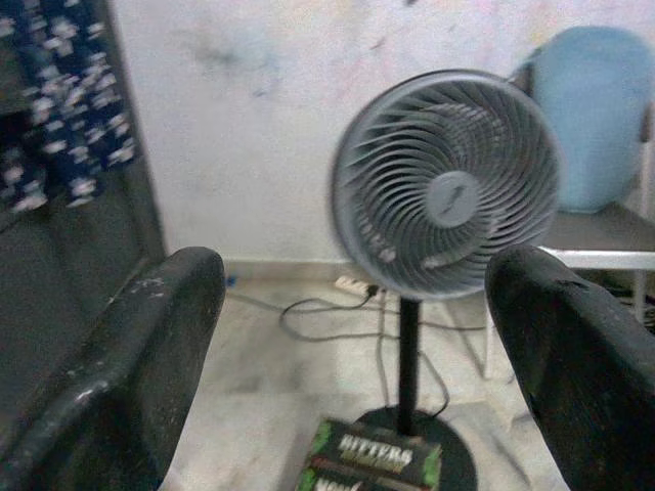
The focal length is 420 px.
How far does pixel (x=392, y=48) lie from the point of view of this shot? The camera is 105.3 cm from pixel (x=392, y=48).
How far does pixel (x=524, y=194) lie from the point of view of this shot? The camera is 47.7 cm from pixel (x=524, y=194).
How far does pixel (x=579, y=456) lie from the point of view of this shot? The camera is 6.7 cm from pixel (x=579, y=456).
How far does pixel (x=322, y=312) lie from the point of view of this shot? The camera is 125.0 cm from pixel (x=322, y=312).
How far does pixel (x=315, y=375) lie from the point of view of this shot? The camera is 105.3 cm from pixel (x=315, y=375).
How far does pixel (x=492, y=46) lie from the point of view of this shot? The camera is 105.4 cm from pixel (x=492, y=46).
